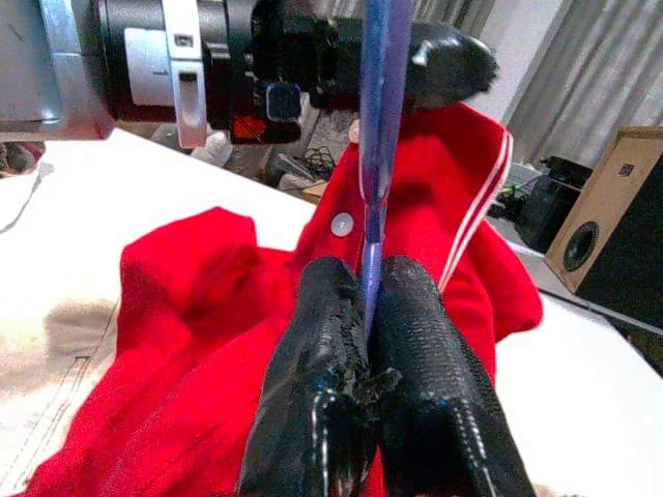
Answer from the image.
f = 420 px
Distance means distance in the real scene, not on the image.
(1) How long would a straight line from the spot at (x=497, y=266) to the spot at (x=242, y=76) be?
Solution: around 18.1 centimeters
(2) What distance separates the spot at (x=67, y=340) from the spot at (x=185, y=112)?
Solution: around 20.0 centimeters
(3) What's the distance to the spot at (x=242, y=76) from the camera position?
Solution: around 15.5 centimeters
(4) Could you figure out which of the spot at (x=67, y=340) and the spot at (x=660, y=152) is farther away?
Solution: the spot at (x=660, y=152)
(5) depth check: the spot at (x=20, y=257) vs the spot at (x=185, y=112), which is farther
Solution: the spot at (x=20, y=257)
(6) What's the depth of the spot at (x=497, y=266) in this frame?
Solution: around 25.2 centimeters
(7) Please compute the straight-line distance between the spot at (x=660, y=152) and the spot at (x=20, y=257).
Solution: around 93.7 centimeters
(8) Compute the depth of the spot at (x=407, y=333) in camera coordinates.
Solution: around 6.7 centimeters
